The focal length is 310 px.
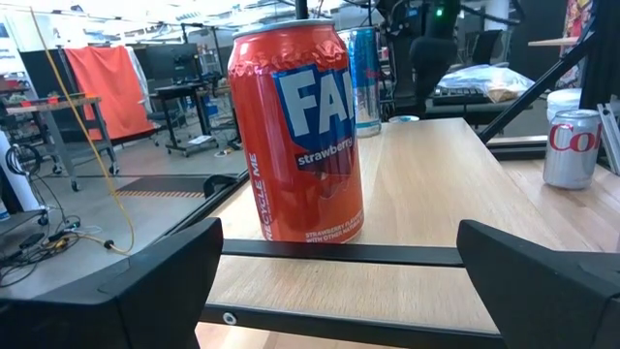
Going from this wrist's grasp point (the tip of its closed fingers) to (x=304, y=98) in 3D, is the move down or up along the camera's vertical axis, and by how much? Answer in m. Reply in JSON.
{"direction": "up", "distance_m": 0.057}

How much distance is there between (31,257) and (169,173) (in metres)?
1.674

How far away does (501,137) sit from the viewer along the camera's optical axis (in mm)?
778

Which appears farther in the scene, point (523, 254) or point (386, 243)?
point (386, 243)

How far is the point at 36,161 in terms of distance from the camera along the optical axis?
2974 mm

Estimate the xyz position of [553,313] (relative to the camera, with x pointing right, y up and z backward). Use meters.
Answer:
(0.054, -0.031, -0.070)

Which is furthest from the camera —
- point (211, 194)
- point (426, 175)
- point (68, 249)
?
point (68, 249)

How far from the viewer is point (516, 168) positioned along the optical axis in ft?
2.101

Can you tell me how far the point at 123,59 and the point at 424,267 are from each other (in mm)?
6054

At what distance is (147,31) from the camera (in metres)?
4.759

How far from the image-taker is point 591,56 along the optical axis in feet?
1.920

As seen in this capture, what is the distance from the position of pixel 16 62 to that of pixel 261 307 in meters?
5.327

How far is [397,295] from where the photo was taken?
0.481 ft

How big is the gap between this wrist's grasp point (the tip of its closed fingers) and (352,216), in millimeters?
78

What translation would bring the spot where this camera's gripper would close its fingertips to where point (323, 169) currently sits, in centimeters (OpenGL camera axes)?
(-0.5, 2.3, -5.5)

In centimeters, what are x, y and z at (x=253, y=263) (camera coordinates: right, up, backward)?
(-3.5, -5.1, -18.6)

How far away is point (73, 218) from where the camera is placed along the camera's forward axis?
9.730 ft

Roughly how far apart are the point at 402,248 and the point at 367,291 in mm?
30

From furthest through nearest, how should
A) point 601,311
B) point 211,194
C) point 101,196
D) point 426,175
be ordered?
point 101,196 → point 211,194 → point 426,175 → point 601,311

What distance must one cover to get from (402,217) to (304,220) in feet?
0.253

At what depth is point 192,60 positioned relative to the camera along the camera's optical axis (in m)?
3.837

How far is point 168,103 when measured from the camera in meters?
5.137

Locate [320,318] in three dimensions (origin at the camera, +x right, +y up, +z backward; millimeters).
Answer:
(3, -64, -142)

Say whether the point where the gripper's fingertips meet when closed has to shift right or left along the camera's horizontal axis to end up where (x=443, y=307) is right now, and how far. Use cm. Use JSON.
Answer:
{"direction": "right", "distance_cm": 4.7}

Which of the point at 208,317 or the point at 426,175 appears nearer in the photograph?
the point at 208,317

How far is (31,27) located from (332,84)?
5395mm

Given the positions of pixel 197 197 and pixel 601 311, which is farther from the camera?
pixel 197 197
